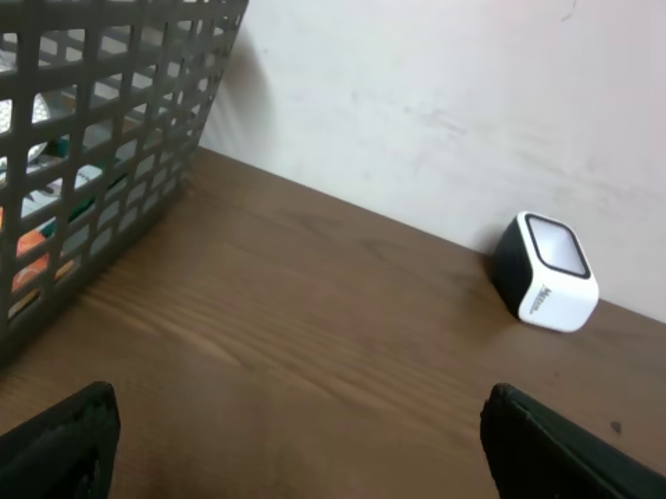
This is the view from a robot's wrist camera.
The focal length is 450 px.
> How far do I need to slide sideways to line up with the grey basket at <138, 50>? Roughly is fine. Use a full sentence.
Compared with the fingertips, the grey basket sits off to the side by 3 in left.
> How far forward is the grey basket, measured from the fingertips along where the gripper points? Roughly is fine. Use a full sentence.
The approach depth from the fingertips to the grey basket is about 7 in.
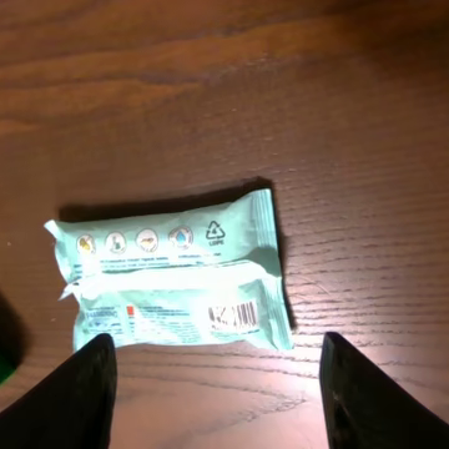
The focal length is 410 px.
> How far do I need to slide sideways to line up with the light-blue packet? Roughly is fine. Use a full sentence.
Compared with the fingertips, the light-blue packet sits off to the side by 1 in left.
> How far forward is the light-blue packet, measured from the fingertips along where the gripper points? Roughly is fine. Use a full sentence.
The approach depth from the fingertips to the light-blue packet is about 4 in.
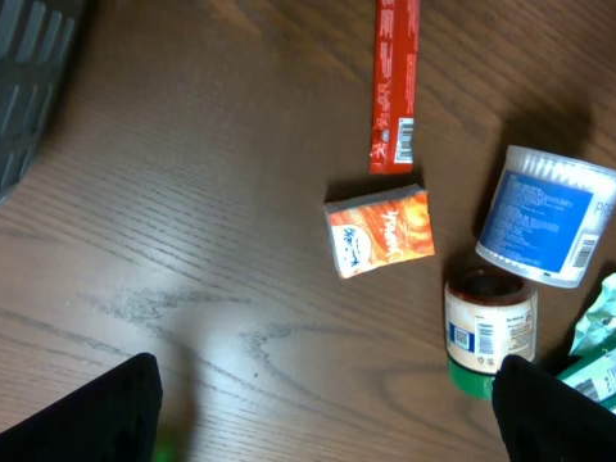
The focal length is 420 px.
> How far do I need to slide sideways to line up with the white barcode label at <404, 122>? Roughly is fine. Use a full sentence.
Compared with the fingertips, the white barcode label at <404, 122> sits off to the side by 2 in right.
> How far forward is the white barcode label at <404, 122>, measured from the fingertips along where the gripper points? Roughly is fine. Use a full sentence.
The approach depth from the fingertips to the white barcode label at <404, 122> is about 9 in.
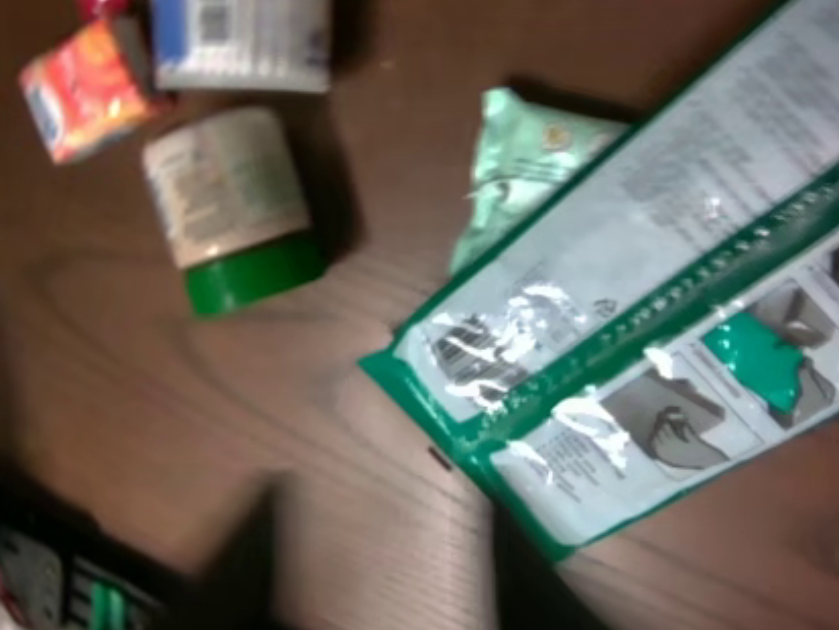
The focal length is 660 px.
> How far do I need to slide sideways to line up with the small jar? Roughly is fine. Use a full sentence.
Compared with the fingertips, the small jar sits off to the side by 3 in left.
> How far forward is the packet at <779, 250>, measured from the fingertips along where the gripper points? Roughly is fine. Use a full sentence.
The approach depth from the fingertips to the packet at <779, 250> is about 6 in.
